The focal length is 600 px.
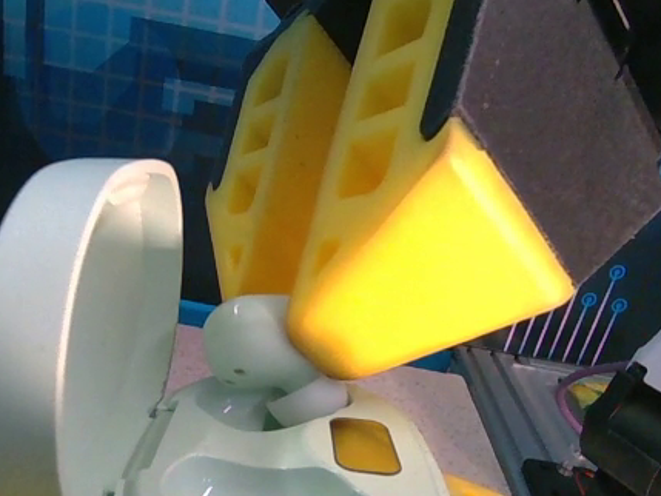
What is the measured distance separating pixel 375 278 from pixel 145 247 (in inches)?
1.36

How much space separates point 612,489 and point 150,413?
41.8 cm

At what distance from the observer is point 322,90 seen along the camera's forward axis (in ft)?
0.390

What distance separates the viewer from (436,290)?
0.278 feet

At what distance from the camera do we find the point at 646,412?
384 millimetres

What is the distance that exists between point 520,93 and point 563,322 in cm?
69.4

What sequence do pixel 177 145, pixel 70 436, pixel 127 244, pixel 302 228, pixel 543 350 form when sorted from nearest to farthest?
1. pixel 70 436
2. pixel 127 244
3. pixel 302 228
4. pixel 177 145
5. pixel 543 350

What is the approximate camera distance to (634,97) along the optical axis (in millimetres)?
113

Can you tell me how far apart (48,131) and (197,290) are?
242 millimetres

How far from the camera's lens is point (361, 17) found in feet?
0.416

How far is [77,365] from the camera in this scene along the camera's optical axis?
63 mm

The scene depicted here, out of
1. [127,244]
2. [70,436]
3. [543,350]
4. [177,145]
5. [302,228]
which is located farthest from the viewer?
[543,350]

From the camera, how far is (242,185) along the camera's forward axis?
0.392 feet

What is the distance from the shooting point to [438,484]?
2.87 inches

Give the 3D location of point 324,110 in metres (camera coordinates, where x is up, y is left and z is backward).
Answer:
(0.027, 0.001, -0.119)

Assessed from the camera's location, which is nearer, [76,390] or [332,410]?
[76,390]

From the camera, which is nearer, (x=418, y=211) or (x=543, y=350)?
(x=418, y=211)

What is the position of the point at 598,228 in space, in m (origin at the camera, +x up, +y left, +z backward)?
(0.003, -0.040, -0.095)

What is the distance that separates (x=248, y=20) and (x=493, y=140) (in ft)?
1.904

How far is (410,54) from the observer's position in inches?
3.47

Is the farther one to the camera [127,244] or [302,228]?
[302,228]

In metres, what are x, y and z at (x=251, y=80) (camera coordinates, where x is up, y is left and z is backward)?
(0.036, 0.017, -0.130)

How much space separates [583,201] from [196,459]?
66 mm
